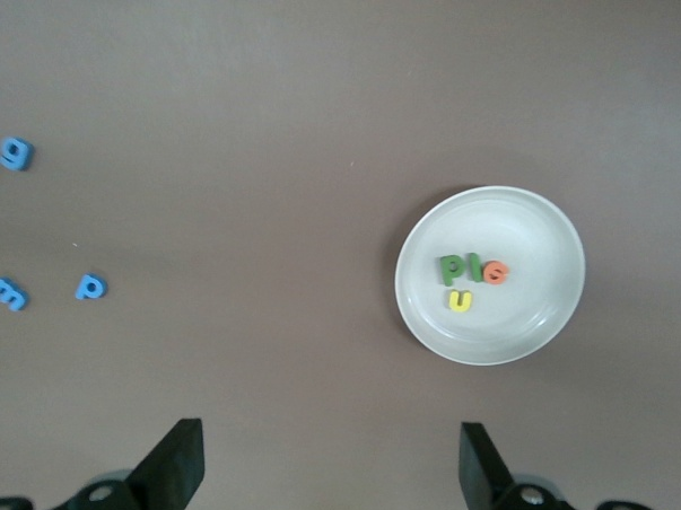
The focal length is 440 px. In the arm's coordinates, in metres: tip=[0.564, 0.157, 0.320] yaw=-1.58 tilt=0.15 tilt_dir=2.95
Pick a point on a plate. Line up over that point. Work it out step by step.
Plate: at (508, 226)
Where the gripper would land: (359, 248)
Gap right in the image ≈ 0.159 m
Gap up in the image ≈ 0.024 m
Image right, in the arm's axes = (cos(yaw), sin(yaw)) = (cos(-1.58), sin(-1.58)) = (-0.009, -1.000)
Image up, in the arm's axes = (-sin(yaw), cos(yaw)) = (1.000, -0.009)
Move = gap right × image right + gap up × image up = 0.159 × (-0.009, -1.000) + 0.024 × (1.000, -0.009) = (0.023, -0.159) m
New position = tip + move = (0.564, 0.157) + (0.023, -0.159) = (0.587, -0.002) m
Length of the move = √(0.023² + (-0.159)²) = 0.161 m
Lined up to begin with (within 0.02 m)? 0.161 ≥ 0.02, so no
